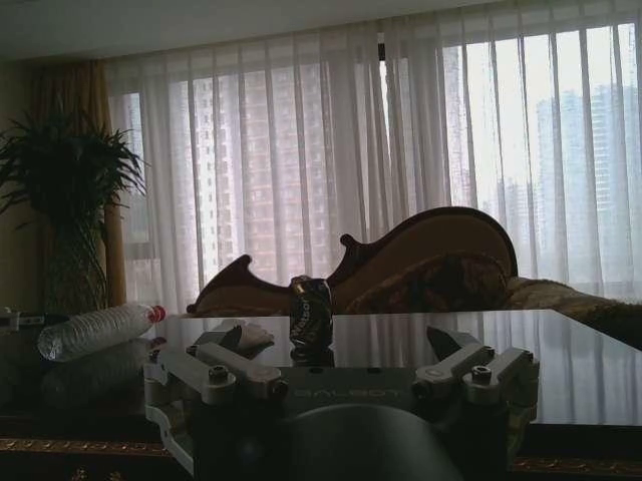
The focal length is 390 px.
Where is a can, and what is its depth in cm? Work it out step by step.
Pixel: (312, 312)
Edge pixels: (311, 279), (311, 349)
Apparent size = 349 - 279 = 70 px
Actual size ~ 9.5 cm
Depth = focal length * actual size / apparent size = 390 * 9.5 / 70 = 52.9 cm
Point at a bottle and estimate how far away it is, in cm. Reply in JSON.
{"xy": [96, 331], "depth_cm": 58.0}
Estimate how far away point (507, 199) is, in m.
2.455
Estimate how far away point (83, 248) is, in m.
2.123
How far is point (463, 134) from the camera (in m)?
2.500
